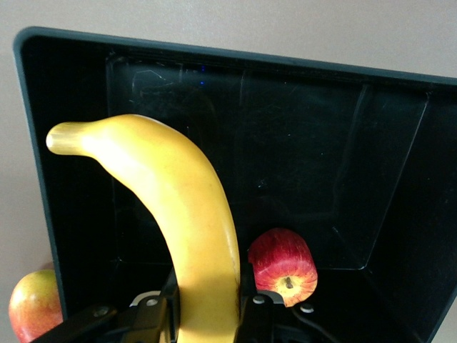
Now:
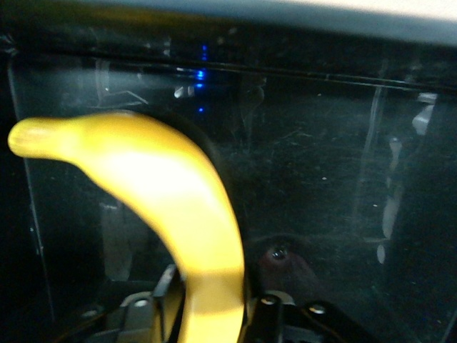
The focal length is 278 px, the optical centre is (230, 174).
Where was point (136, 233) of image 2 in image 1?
hidden
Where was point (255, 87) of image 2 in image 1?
[246, 77]
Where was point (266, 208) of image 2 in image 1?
[253, 153]
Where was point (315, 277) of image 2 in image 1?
[285, 202]
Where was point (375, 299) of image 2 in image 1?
[326, 220]
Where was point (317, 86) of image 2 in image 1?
[283, 77]
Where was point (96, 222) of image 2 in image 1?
hidden
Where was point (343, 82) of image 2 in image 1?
[299, 75]
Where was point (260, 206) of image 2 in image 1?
[249, 152]
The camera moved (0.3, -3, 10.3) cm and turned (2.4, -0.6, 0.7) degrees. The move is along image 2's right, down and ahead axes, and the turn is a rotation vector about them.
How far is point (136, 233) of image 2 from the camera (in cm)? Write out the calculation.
In image 1: hidden, so can't triangulate
Estimated depth ≈ 17.1 cm
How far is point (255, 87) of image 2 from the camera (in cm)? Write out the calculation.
In image 1: (246, 77)
Lens distortion: small
With the camera's turn undone = (246, 77) rotated by (-2.4, 0.6, -0.7) degrees = (248, 90)
Shift in x = 248 - 255 = -7 px, too small to triangulate
Estimated depth ≈ 14.5 cm
